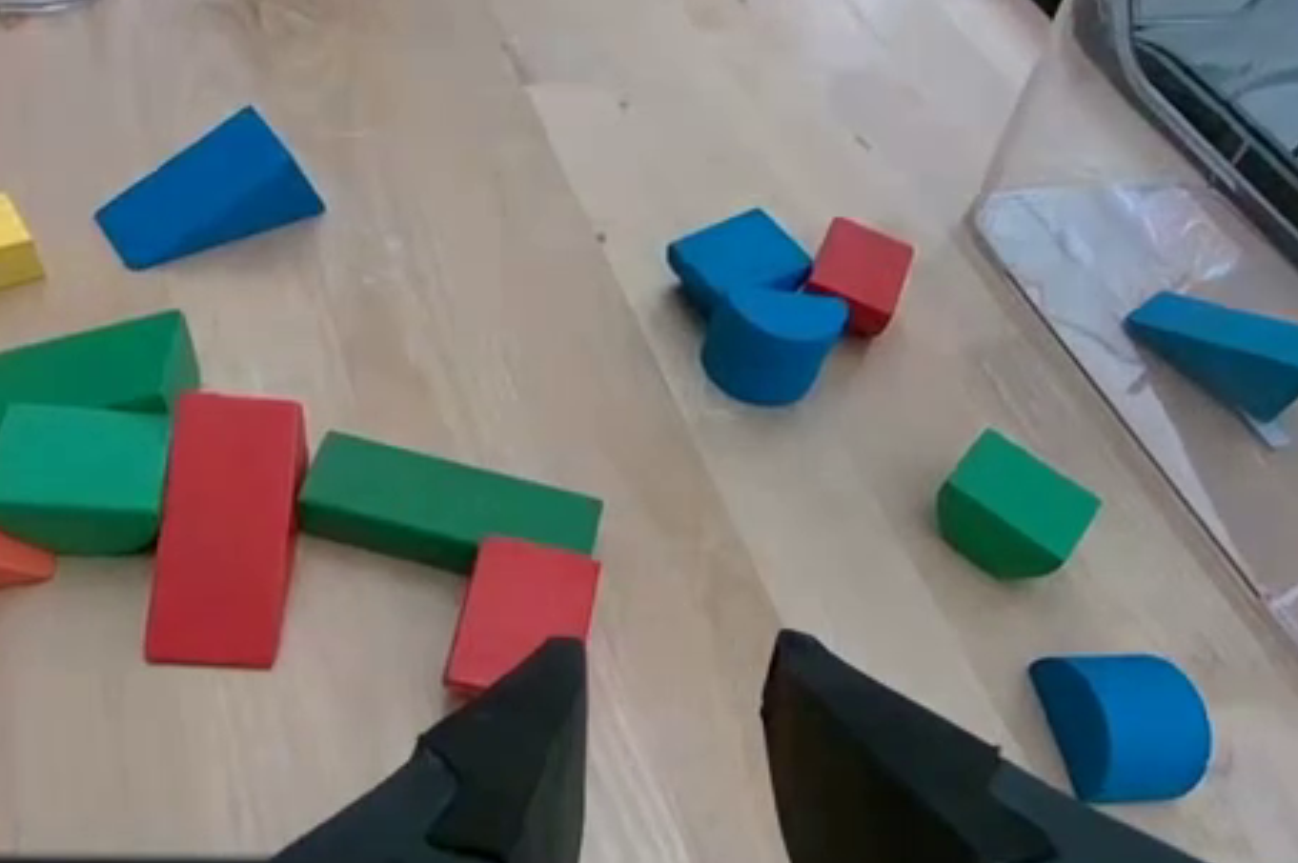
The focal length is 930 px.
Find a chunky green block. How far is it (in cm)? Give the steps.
Position in the image: (393, 501)
Edges: (307, 478), (589, 551)
Apparent size = √((589 − 307)² + (551 − 478)²) = 291 px
Physical size ≈ 7.3 cm
Depth = focal length × physical size ÷ apparent size = 930 × 7.3 ÷ 291 = 23.3 cm
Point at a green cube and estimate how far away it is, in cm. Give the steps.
Position in the image: (1013, 515)
Edges: (953, 475), (1069, 553)
Apparent size = √((1069 − 953)² + (553 − 475)²) = 140 px
Physical size ≈ 3.7 cm
Depth = focal length × physical size ÷ apparent size = 930 × 3.7 ÷ 140 = 24.6 cm
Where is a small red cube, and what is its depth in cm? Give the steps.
Position in the image: (861, 264)
Edges: (815, 260), (899, 296)
Apparent size = √((899 − 815)² + (296 − 260)²) = 91 px
Physical size ≈ 3.0 cm
Depth = focal length × physical size ÷ apparent size = 930 × 3.0 ÷ 91 = 30.7 cm
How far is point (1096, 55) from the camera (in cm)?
29.8
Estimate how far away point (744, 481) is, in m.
0.273
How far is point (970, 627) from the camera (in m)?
0.257
